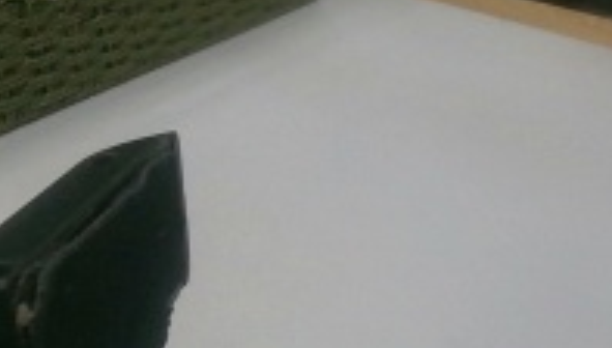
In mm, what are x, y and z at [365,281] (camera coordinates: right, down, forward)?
(26, 46, 292)

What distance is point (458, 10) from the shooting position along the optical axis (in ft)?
1.706

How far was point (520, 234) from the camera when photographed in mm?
303

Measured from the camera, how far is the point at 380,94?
41.7 centimetres

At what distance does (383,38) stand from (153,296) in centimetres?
41.8

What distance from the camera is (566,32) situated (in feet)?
1.700

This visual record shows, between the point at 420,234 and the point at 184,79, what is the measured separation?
215mm

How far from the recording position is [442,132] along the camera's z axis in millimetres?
378

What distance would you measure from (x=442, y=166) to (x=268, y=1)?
23.0 cm

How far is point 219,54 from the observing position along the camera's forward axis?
481 millimetres

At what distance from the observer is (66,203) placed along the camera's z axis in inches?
3.12

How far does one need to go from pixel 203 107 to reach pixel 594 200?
0.235 meters

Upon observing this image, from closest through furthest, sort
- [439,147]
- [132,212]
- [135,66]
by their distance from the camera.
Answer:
[132,212] → [439,147] → [135,66]

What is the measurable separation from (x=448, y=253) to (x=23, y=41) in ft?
0.873

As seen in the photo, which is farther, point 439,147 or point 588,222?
point 439,147

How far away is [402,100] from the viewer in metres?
0.410

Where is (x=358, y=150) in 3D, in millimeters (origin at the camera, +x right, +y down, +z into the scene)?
(30, -13, 371)

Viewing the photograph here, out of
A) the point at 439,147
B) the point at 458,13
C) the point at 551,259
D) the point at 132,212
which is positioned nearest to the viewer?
the point at 132,212

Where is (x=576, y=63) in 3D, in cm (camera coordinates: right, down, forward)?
(18.1, -7.4, 43.0)

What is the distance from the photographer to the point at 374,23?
0.507 metres

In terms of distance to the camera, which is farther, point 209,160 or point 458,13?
point 458,13

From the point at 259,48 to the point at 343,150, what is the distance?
5.79 inches
